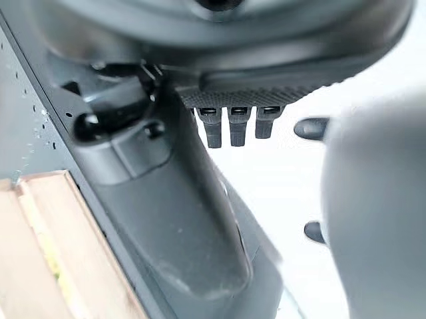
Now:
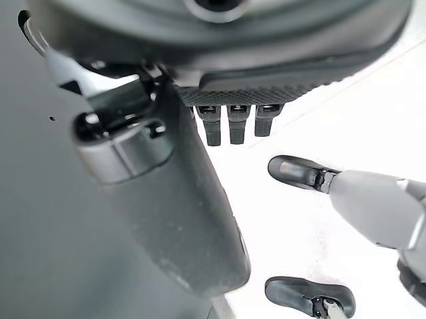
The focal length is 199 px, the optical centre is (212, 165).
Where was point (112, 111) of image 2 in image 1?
on the gripper
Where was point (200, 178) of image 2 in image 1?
on the gripper
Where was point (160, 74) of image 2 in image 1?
on the gripper
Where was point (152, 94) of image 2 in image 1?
on the gripper
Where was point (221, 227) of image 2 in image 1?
on the gripper
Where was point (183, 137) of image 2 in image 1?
on the gripper
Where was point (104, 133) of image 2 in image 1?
on the gripper
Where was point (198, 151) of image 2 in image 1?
on the gripper
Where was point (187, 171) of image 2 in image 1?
on the gripper
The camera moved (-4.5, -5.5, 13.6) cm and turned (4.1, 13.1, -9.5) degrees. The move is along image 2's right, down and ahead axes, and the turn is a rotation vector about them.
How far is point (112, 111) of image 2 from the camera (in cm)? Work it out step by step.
In image 1: it moves with the camera, so can't triangulate
Estimated depth ≈ 5.3 cm
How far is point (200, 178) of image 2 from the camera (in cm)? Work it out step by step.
In image 1: it moves with the camera, so can't triangulate
Estimated depth ≈ 6.8 cm
